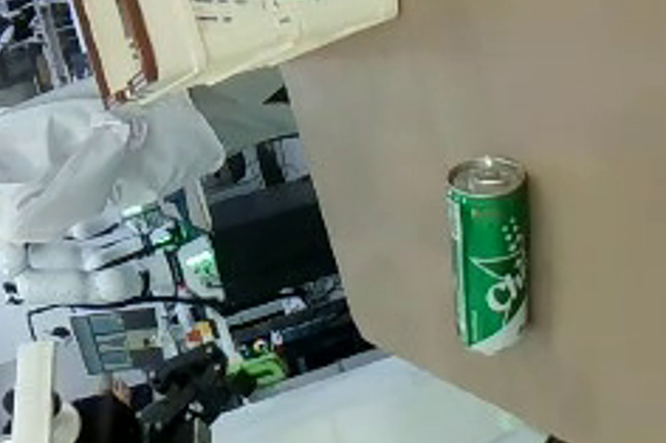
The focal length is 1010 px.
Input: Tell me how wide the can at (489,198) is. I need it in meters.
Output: About 0.050m.
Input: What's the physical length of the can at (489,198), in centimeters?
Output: 13.9cm.
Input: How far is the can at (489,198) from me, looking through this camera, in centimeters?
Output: About 64.6cm.
